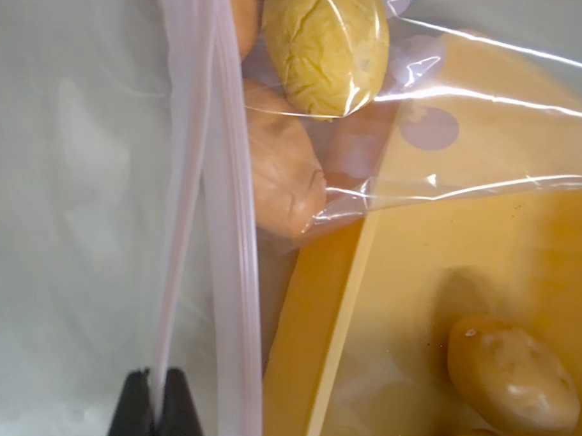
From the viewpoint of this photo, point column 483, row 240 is 42 cm away.
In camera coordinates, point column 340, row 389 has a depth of 34 cm.
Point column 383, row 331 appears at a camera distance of 36 cm.
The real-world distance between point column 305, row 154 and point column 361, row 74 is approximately 5 cm.
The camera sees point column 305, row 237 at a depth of 25 cm.
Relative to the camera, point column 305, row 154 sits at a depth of 23 cm.
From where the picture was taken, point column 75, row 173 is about 22 cm away.
